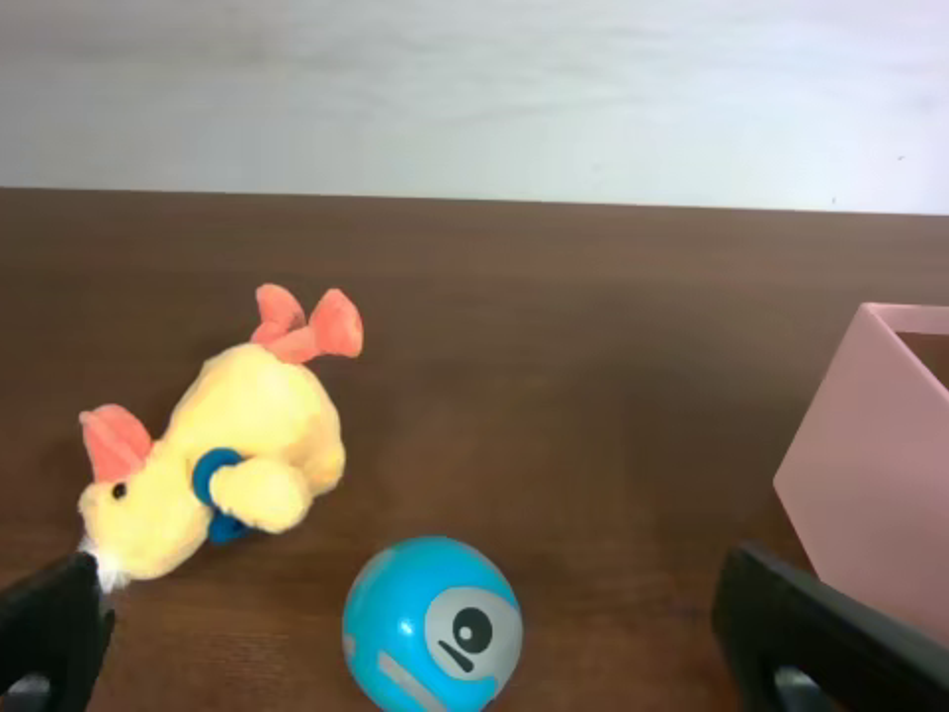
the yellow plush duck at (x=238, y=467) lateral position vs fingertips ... left: 6.8 centimetres
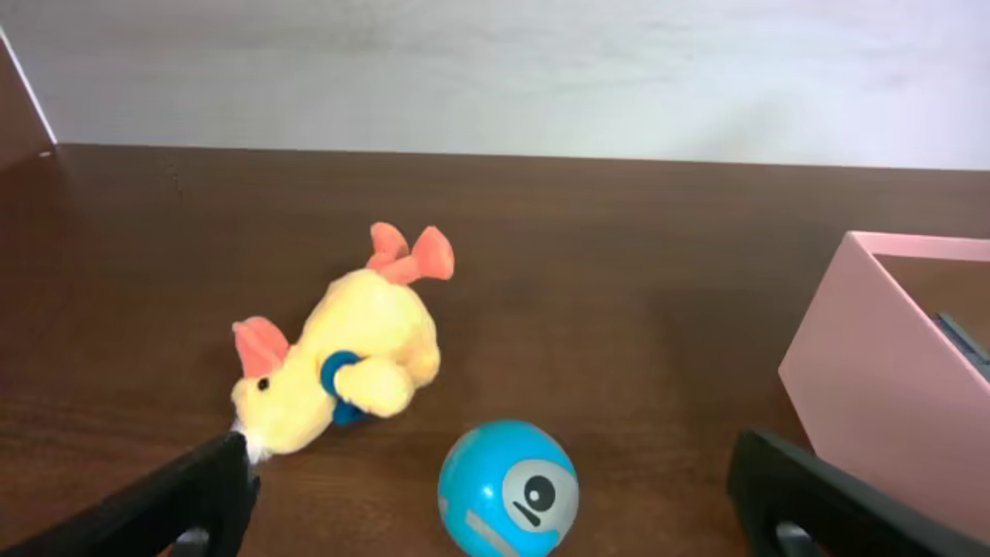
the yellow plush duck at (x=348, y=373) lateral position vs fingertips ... left: 7.1 centimetres
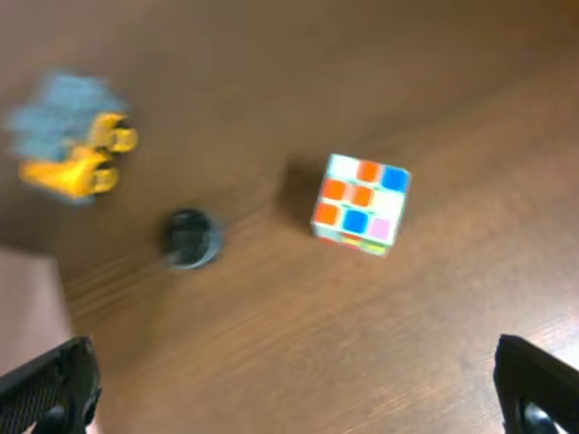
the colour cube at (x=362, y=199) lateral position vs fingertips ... right: 5.4 centimetres
